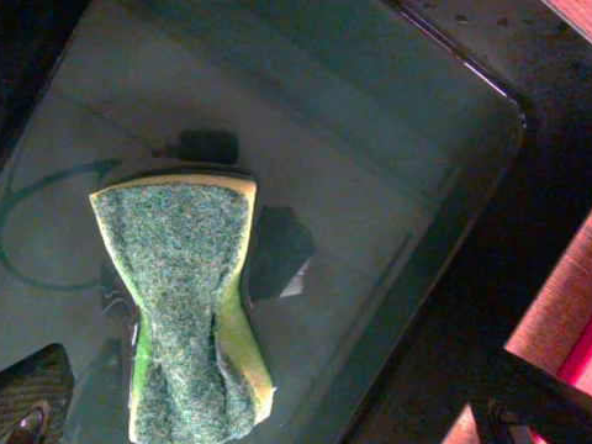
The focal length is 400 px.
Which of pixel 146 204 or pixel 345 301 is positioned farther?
pixel 345 301

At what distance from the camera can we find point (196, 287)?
126 mm

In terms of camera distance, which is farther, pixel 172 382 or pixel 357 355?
pixel 357 355

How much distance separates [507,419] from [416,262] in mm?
98

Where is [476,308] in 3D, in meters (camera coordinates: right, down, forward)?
(0.070, 0.034, 0.158)

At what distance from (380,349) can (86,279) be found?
0.411 feet

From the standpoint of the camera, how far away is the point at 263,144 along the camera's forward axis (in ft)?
0.504

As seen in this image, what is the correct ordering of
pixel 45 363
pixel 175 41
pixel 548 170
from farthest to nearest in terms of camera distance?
pixel 548 170 → pixel 175 41 → pixel 45 363

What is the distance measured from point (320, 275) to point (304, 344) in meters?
0.031

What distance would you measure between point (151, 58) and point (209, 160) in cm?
4.1

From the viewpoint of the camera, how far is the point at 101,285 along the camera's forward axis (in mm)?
147

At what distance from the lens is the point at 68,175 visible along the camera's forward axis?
0.455ft

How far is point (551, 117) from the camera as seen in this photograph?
0.164 meters

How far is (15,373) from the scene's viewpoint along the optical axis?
0.074 meters

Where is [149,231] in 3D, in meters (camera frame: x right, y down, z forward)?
(-0.045, 0.003, 0.121)

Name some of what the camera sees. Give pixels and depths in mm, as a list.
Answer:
- black tray (517, 148): 177 mm
- green sponge (184, 296): 126 mm

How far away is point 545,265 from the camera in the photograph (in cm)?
14.4

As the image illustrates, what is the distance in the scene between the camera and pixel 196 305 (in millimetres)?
127
